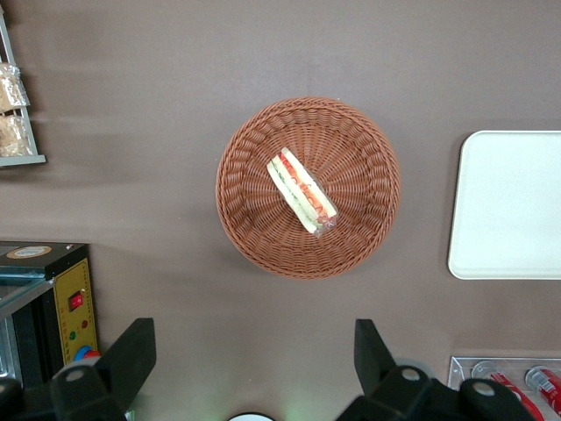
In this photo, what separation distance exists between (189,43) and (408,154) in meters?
0.405

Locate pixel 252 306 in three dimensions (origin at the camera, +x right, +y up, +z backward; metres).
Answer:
(-0.059, -0.174, -0.648)

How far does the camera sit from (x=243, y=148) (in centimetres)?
54.1

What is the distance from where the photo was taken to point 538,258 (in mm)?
617

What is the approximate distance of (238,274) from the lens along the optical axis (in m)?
0.633

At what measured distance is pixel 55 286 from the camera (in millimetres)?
531

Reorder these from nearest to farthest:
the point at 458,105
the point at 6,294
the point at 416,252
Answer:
the point at 6,294 → the point at 458,105 → the point at 416,252

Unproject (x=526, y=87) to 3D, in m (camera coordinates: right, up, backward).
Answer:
(0.398, 0.209, -0.552)

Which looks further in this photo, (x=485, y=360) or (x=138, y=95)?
(x=485, y=360)

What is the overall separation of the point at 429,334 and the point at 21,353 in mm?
695

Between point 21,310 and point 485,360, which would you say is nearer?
point 21,310

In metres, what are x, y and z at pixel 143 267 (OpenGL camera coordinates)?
(-0.260, -0.099, -0.632)

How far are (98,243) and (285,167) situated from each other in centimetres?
37.7

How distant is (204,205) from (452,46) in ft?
1.595

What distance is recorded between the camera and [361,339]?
132mm

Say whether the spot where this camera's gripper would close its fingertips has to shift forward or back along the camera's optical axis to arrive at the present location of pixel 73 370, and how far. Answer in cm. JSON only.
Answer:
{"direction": "back", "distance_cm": 5.8}

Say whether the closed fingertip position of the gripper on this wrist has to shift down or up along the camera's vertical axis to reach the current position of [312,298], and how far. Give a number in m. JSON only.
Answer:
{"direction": "down", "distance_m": 0.105}

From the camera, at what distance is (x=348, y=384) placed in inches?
26.97

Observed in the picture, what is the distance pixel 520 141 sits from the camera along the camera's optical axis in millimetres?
571

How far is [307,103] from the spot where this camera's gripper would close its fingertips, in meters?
0.410

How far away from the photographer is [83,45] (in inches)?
21.44

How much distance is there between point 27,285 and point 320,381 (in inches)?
21.39

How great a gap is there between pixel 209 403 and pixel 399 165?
1.978 ft

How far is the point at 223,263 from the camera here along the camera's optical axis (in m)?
0.628

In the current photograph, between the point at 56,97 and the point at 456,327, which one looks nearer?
the point at 56,97

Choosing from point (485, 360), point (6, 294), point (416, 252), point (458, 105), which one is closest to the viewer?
point (6, 294)

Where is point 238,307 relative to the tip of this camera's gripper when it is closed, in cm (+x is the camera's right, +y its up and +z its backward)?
(-7.2, -12.4, -48.5)
